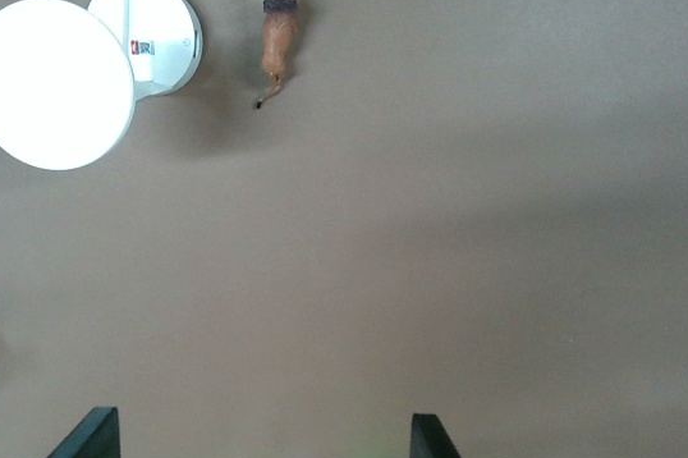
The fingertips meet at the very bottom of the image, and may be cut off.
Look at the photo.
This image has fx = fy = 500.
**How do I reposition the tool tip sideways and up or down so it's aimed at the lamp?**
Left: 16 cm; up: 18 cm.

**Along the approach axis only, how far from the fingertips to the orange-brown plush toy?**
34 cm.

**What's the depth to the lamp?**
35 cm.

